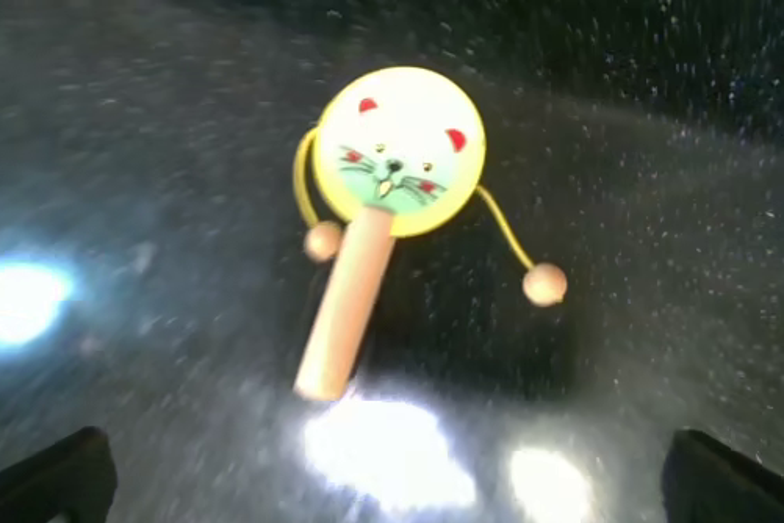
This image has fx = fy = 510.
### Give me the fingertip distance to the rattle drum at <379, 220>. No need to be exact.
7 cm

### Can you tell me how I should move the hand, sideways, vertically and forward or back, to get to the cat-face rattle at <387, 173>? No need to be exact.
1 cm to the right, 4 cm up and 7 cm forward

